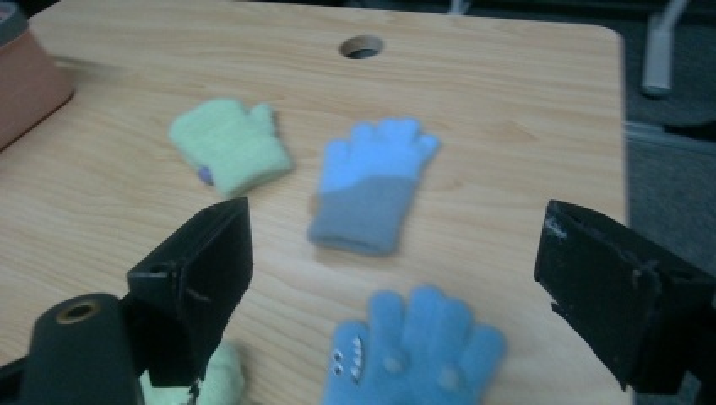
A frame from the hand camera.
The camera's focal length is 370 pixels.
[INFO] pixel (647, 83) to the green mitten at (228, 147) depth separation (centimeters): 84
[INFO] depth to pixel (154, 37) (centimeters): 47
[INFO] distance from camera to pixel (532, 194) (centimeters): 26
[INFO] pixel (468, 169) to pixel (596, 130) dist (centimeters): 11
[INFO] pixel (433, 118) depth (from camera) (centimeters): 32
